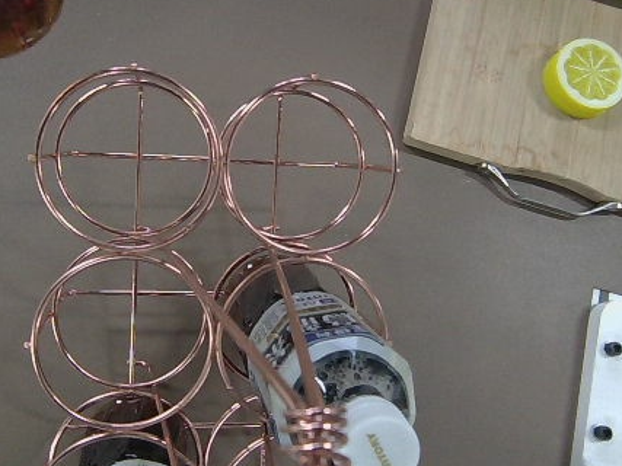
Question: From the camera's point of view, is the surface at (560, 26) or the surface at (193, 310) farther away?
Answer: The surface at (560, 26)

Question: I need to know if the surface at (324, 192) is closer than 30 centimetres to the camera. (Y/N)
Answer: N

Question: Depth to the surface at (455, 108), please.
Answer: 52.5 centimetres

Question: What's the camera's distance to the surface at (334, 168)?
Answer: 50.7 centimetres

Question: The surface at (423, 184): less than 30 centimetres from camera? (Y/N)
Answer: N

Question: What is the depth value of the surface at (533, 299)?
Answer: 52.2 centimetres

